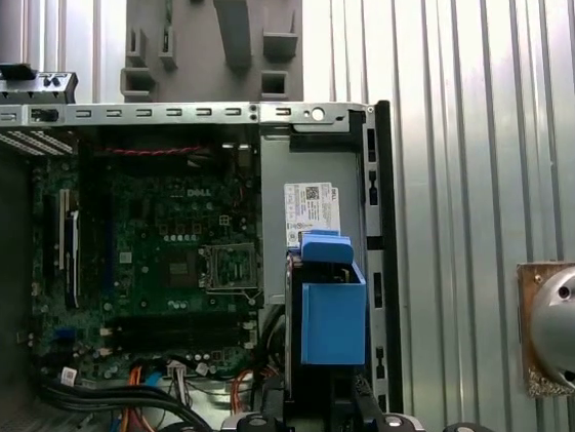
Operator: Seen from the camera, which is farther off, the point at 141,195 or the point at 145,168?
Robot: point at 141,195
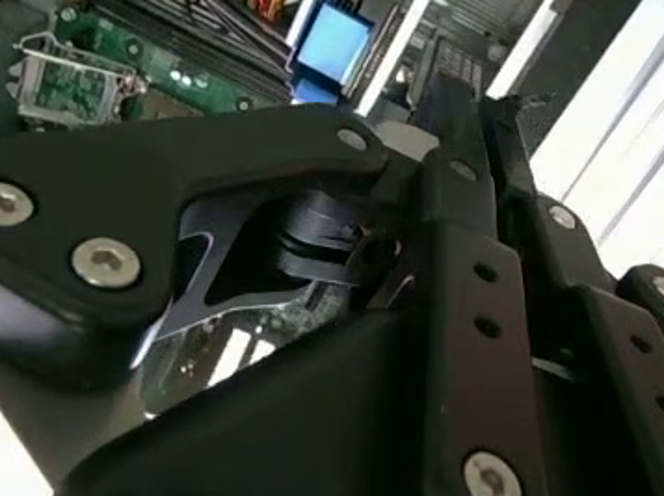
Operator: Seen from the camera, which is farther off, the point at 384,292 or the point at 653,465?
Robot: point at 384,292
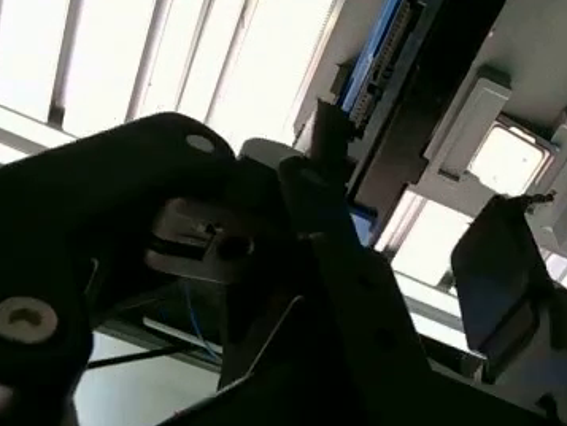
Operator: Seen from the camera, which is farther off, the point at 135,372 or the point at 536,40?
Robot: point at 135,372
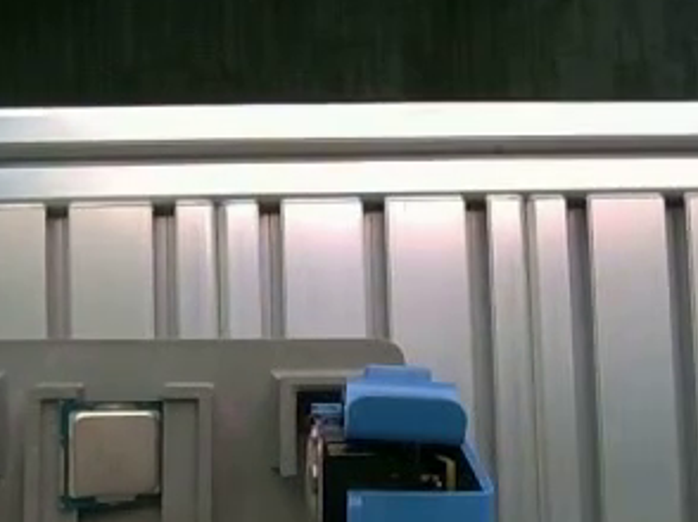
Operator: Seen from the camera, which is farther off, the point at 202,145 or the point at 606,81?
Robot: point at 606,81
